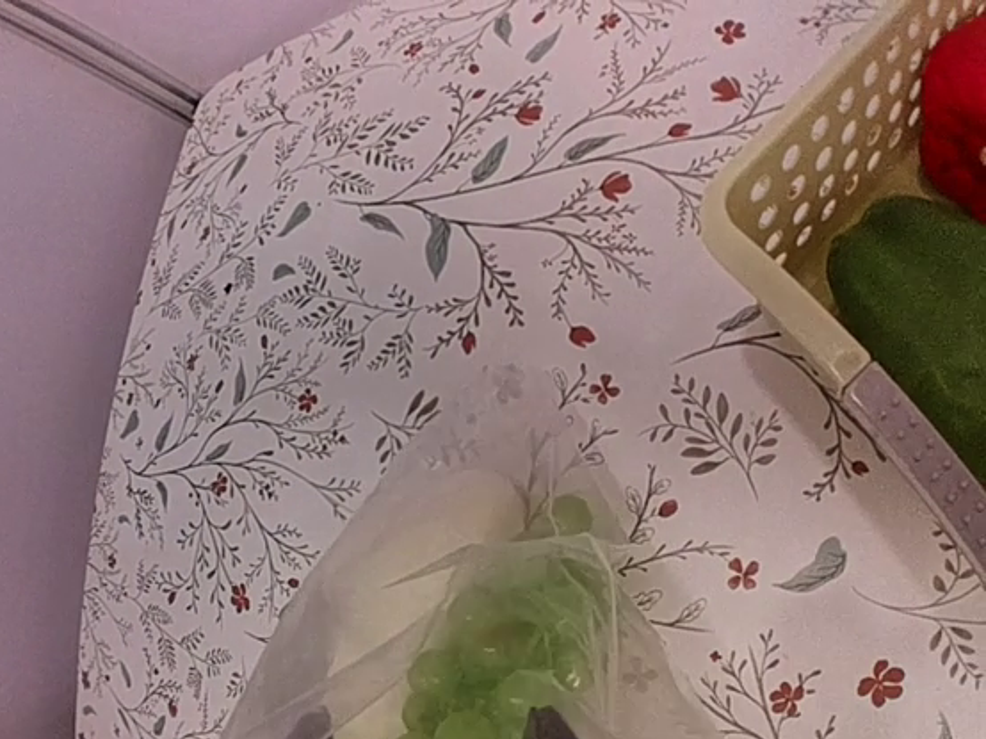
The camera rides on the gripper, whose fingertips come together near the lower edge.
Query: fingertips to the lattice basket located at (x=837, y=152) under 8 centimeters? Return a boolean.
Result: False
